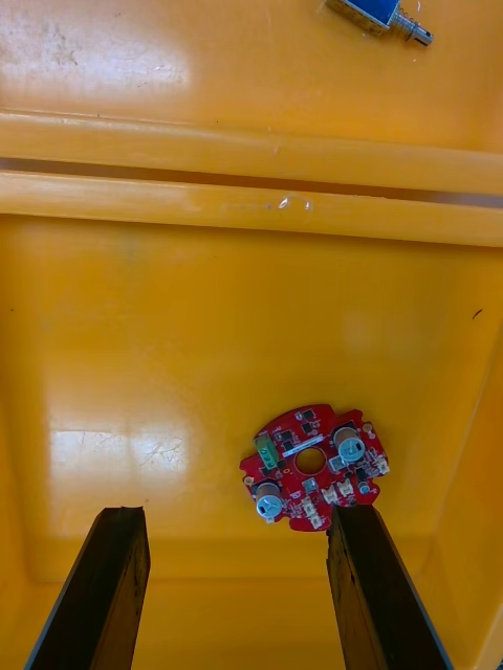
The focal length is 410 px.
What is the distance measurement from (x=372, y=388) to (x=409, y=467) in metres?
0.07

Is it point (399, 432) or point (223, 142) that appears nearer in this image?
point (223, 142)

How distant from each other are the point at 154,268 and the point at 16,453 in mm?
151

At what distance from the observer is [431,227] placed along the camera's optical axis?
15.9 cm

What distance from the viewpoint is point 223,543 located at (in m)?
0.30

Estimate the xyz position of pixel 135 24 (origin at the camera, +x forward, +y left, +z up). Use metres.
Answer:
(0.181, 0.047, 0.133)

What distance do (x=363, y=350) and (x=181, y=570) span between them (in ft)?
0.69

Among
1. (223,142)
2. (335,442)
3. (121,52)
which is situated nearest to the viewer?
(223,142)

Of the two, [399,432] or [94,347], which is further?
[399,432]

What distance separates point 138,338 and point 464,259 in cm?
19.0

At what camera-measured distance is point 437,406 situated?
0.27 metres

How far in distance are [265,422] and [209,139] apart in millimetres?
176

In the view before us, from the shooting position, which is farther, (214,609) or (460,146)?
(214,609)

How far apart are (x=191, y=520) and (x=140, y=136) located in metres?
0.25

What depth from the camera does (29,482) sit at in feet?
0.87

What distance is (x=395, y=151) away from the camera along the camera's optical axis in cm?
14.8

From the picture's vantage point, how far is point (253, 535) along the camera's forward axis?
29.5 cm

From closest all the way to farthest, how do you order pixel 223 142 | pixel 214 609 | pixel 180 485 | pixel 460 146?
pixel 223 142
pixel 460 146
pixel 180 485
pixel 214 609

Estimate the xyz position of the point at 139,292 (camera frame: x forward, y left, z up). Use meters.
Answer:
(0.225, 0.055, 0.018)

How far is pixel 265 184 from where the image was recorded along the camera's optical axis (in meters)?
0.15

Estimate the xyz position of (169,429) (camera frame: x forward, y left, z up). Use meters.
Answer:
(0.258, 0.045, -0.066)

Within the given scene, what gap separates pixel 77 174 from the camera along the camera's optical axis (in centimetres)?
14.5

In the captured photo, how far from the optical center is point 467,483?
0.924ft
